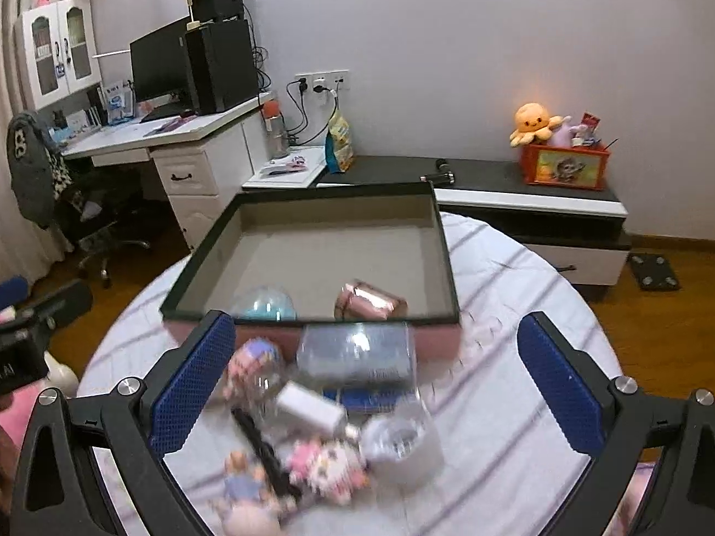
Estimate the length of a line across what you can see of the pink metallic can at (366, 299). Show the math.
Physical size ≈ 6.0 cm
Edges: (336, 299), (405, 301)
Apparent size = √((405 − 336)² + (301 − 299)²) = 69 px
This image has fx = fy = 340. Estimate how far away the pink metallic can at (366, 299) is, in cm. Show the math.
Distance = focal length × physical size ÷ apparent size = 340 × 6.0 ÷ 69 = 29.6 cm
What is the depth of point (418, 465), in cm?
17.8
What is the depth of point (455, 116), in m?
1.316
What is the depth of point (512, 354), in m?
0.268
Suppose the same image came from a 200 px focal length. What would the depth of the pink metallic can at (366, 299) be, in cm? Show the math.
Distance = focal length × physical size ÷ apparent size = 200 × 6.0 ÷ 69 = 17.4 cm
